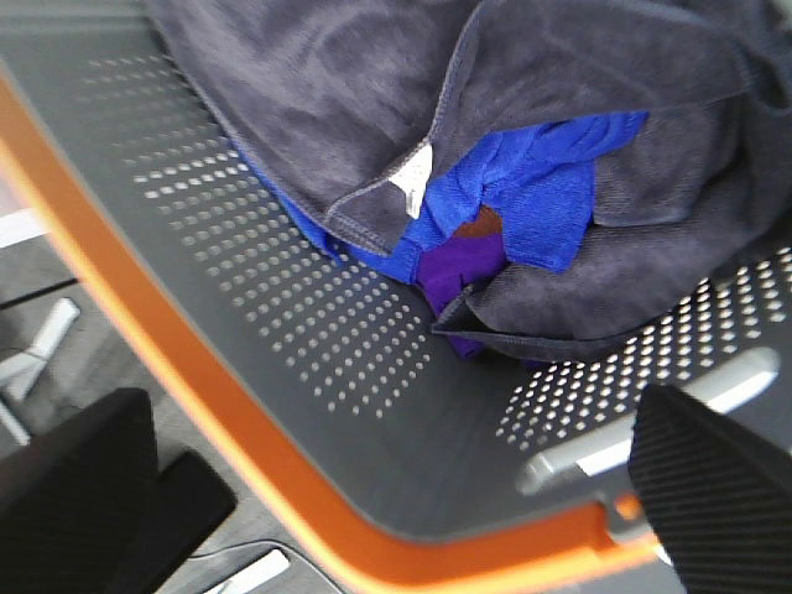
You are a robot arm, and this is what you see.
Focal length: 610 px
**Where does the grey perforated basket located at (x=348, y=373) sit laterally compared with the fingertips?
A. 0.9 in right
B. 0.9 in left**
B

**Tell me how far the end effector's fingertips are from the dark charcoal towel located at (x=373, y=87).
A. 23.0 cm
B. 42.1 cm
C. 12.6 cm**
A

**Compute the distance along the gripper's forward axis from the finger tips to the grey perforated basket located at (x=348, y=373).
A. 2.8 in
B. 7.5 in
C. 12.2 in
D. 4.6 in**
B

